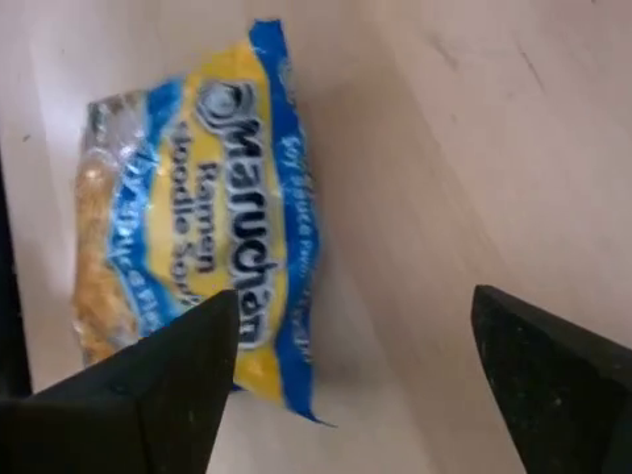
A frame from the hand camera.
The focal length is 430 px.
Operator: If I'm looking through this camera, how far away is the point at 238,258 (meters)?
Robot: 0.126 meters.
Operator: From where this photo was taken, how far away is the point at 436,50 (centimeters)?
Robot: 14.6 centimeters.
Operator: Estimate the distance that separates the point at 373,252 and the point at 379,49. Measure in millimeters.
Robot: 74 millimeters.
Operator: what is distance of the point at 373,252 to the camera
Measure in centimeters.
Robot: 14.7 centimeters.
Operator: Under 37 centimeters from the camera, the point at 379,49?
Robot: Yep.
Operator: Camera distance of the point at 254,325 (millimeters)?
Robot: 125 millimeters.
